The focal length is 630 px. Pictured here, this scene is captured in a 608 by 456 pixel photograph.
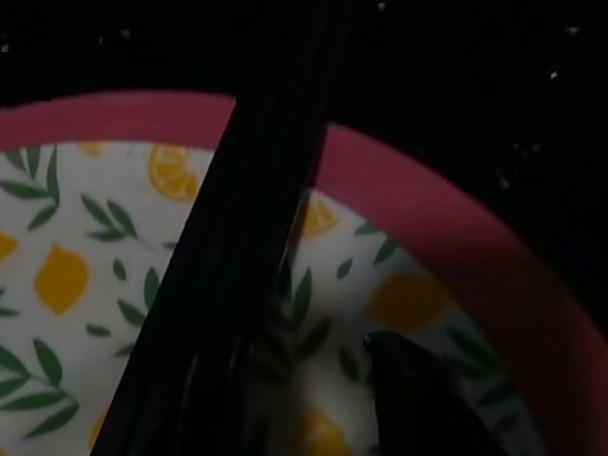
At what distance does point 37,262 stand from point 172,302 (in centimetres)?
5.4

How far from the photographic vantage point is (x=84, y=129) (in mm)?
160

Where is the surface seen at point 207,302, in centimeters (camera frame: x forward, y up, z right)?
(11.1, -1.4, -1.8)

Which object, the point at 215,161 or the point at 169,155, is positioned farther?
the point at 169,155

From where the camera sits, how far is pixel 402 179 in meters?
0.154

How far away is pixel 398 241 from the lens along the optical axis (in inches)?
5.77

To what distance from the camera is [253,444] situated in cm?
12.1

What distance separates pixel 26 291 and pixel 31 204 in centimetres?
2.4

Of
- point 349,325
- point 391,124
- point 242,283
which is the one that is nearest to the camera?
point 242,283

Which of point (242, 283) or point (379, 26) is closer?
point (242, 283)

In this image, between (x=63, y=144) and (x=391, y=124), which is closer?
(x=63, y=144)

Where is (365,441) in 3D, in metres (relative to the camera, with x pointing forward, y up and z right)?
(0.124, -0.044, 0.013)

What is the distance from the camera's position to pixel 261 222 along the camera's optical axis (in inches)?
4.81

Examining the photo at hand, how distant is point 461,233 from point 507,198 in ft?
0.134

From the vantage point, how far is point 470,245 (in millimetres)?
145

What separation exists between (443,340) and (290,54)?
0.235ft

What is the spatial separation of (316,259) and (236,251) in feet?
0.104

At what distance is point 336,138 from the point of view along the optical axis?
15.7 centimetres

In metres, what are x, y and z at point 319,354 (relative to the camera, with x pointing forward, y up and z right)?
(0.133, -0.028, 0.003)

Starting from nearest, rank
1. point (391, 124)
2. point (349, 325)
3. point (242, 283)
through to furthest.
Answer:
point (242, 283) < point (349, 325) < point (391, 124)

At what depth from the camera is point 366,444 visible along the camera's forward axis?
12.3 cm

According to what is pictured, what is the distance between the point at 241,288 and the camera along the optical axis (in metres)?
0.114
